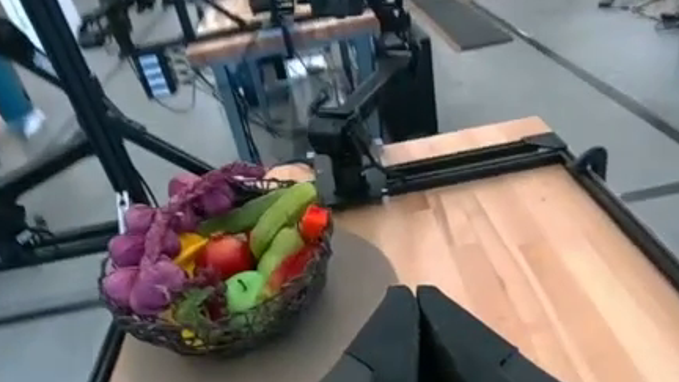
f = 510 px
Input: Depth estimate for the point at (480,268), please.
Output: Roughly 27.1 inches from the viewpoint.
Input: What distance separates the point at (261,91) from the camera?
Output: That's 131.5 inches.
Input: how much farther is the point at (222,65) compared to the point at (382,172)
Output: 47.2 inches behind.
Input: What distance separates the point at (555,195) from the camera?
Output: The camera is 31.3 inches from the point at (555,195).
Input: Find the depth of the point at (352,161).
Output: The point at (352,161) sits about 33.4 inches away.
Input: So how far away from us is the point at (643,246) in this picture?
Output: The camera is 25.6 inches from the point at (643,246).
